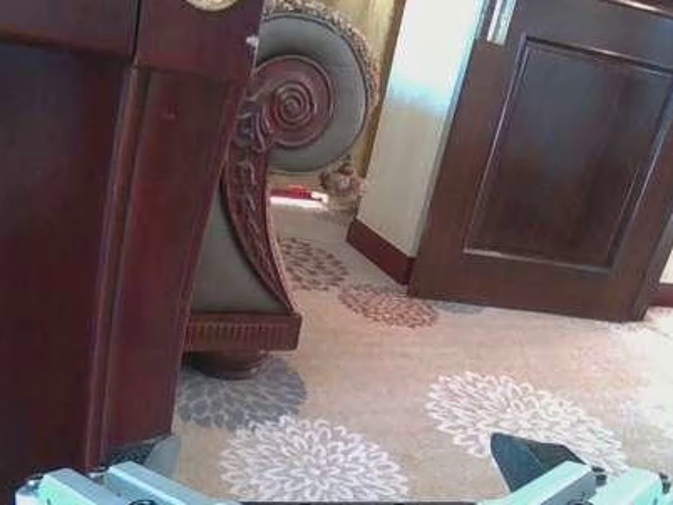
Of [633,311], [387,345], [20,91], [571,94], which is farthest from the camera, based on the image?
[633,311]

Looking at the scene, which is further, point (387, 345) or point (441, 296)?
point (441, 296)

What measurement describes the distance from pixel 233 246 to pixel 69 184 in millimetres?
796

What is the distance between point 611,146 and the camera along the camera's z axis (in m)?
2.022

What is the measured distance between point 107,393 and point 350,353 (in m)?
1.112

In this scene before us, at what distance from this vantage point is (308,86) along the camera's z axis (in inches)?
45.82

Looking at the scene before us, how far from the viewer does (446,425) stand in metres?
1.344

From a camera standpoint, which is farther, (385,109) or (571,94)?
(385,109)

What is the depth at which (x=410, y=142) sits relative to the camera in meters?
2.176

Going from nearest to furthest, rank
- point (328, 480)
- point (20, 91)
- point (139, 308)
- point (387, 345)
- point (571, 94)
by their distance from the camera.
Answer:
point (20, 91) < point (139, 308) < point (328, 480) < point (387, 345) < point (571, 94)

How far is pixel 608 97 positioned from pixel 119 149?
1.852 metres

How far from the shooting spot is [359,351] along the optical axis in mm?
1586

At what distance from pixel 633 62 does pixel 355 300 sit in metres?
1.046

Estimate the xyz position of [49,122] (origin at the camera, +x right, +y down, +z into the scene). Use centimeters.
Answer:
(-17.9, -8.1, 40.5)

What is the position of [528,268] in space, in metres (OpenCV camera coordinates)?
(0.602, 0.053, 2.094)

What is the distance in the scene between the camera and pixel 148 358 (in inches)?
19.05

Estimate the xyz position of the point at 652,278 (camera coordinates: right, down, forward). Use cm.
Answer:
(105.4, 9.0, 223.1)

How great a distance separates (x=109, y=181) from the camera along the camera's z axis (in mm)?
420

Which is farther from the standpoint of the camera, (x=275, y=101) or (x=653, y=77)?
(x=653, y=77)

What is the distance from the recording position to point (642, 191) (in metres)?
2.103

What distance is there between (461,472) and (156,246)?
3.038 ft

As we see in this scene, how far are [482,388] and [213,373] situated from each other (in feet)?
2.105

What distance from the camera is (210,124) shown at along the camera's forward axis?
40.7 cm
